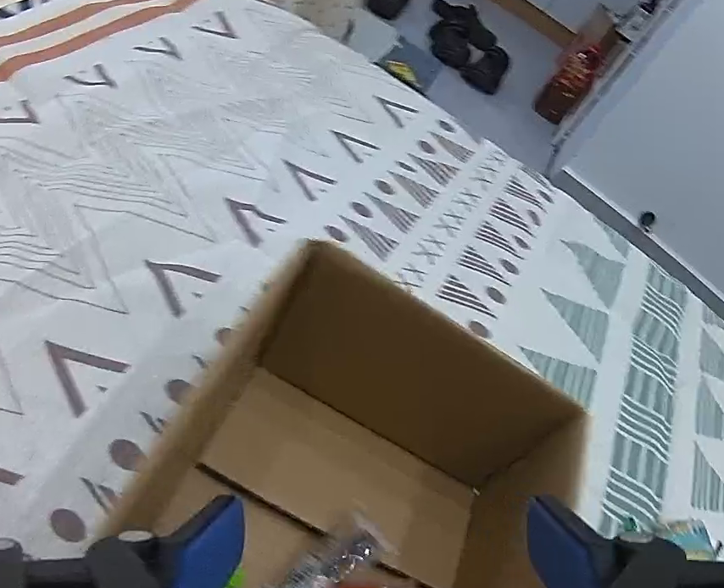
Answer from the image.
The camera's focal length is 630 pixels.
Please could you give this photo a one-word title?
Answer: Unboxing
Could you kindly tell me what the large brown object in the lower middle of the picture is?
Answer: An open cardboard box
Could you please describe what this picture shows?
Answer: An open cardboard box sits on a white cloth printed with geometric patterns, with gripper parts at the bottom edge and a floor with dark items in the background.
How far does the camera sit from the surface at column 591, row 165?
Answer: Approximately 60.2 inches.
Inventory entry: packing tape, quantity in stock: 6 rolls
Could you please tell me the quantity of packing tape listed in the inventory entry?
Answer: 6 rolls
